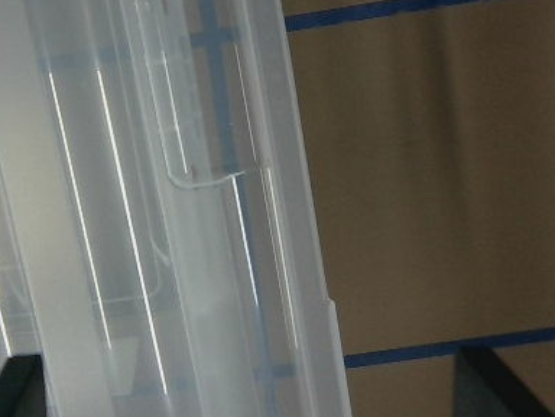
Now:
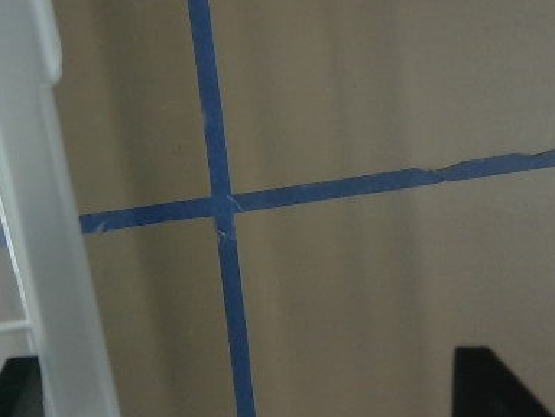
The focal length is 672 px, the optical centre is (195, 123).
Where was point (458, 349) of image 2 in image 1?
on the gripper
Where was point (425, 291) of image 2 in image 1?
out of view
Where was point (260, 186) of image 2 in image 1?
out of view
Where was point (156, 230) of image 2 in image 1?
out of view
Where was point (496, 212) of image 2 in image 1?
out of view
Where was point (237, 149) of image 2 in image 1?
out of view
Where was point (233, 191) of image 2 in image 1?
out of view
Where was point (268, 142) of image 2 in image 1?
out of view
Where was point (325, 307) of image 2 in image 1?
out of view
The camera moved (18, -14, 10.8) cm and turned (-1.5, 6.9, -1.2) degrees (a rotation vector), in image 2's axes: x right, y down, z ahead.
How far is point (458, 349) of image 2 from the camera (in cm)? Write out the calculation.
Same point in image 1: it moves with the camera, so can't triangulate
Estimated depth ≈ 14.3 cm
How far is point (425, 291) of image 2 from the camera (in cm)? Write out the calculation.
Same point in image 1: out of view, so can't triangulate
Estimated depth ≈ 35.8 cm
